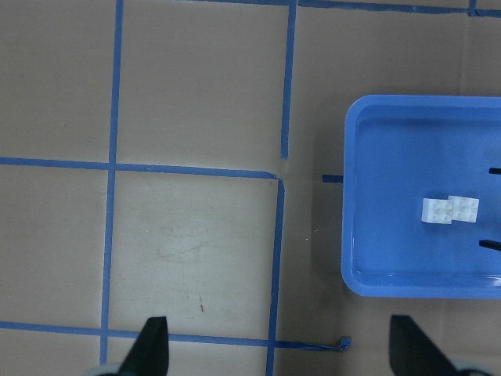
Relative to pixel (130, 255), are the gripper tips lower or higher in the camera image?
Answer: In the camera image, the gripper tips appear lower than pixel (130, 255).
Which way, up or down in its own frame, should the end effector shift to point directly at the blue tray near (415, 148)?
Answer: Go up.
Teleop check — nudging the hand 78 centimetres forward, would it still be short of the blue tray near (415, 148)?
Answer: no
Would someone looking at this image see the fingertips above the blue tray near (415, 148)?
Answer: No.
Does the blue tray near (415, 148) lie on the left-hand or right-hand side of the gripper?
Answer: Right, that's it.
